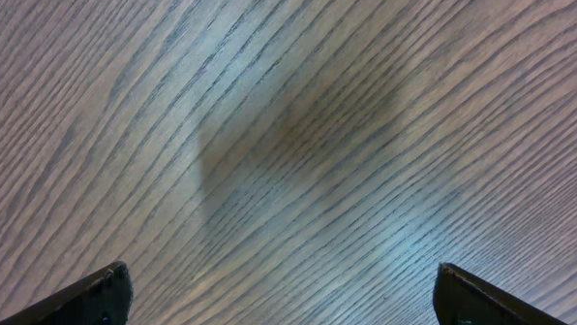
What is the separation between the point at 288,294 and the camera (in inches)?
8.36

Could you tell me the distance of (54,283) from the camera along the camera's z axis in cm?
21.1

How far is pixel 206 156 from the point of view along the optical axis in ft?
0.622

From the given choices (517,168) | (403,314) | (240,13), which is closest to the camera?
(240,13)

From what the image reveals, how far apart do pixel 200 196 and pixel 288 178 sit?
0.056 meters

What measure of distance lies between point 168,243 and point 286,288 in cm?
8.4

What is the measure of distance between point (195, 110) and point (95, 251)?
0.119 meters

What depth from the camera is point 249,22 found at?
0.172 m

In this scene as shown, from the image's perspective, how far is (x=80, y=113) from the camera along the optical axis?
0.183 m

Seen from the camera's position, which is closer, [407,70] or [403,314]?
[407,70]

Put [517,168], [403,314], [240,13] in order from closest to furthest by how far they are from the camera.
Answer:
[240,13] < [517,168] < [403,314]

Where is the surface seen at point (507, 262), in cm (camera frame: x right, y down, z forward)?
(14.4, 6.6, 20.7)

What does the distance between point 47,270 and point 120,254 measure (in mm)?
54

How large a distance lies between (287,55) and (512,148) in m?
0.145

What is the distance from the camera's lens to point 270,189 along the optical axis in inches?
7.67

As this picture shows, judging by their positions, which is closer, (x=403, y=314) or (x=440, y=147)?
(x=440, y=147)

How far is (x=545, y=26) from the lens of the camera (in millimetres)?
173

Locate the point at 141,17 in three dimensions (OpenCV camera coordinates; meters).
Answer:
(-0.081, -0.080, 0.171)

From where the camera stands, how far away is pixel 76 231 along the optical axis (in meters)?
0.201

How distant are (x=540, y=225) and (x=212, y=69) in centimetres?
22.5

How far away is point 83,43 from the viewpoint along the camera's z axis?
174 millimetres

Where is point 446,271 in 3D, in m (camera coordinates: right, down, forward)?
(0.045, 0.031, 0.089)

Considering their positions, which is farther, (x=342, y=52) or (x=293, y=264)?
(x=293, y=264)
